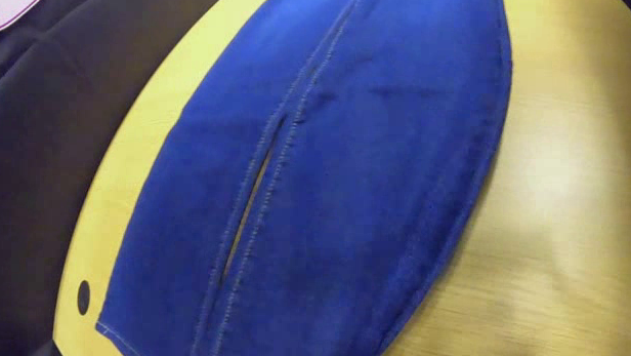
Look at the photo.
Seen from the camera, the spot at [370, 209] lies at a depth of 0.21 meters.
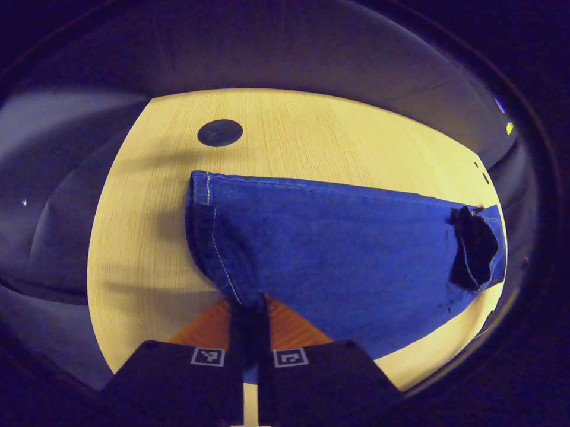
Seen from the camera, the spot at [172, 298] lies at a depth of 0.12 meters.
